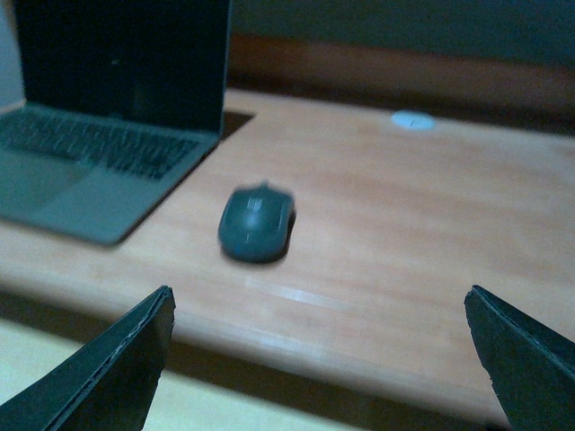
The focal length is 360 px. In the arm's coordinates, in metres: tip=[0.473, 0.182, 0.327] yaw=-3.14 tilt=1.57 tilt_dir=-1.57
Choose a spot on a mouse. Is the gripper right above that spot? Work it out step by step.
Mouse: at (258, 225)
Spot straight below the gripper: below the image
Offset right in the image ≈ -0.030 m
Offset up in the image ≈ 0.174 m
Image right, in the arm's axes = (cos(yaw), sin(yaw)) = (cos(-3.14), sin(-3.14)) = (-1.000, -0.002)
Image up, in the arm's axes = (-sin(yaw), cos(yaw)) = (0.002, -1.000)
Move = offset right × image right + offset up × image up = -0.030 × (-1.000, -0.002) + 0.174 × (0.002, -1.000) = (0.030, -0.174) m
New position = tip + move = (0.473, 0.182) + (0.030, -0.174) = (0.503, 0.008) m
Distance to move = √(0.030² + (-0.174)²) = 0.177 m
Lined up (within 0.02 m)? 0.177 ≥ 0.02, so no
